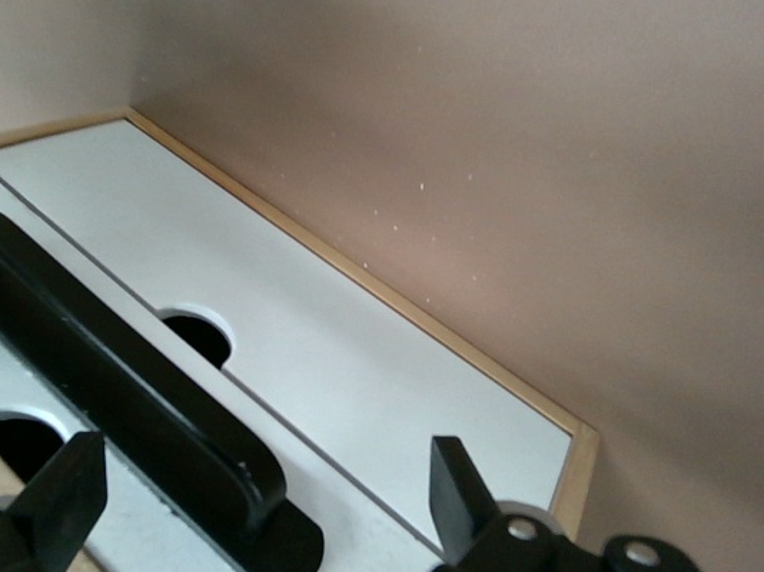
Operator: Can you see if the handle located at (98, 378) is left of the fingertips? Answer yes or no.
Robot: Yes
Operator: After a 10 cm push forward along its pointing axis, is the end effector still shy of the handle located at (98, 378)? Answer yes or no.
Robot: No
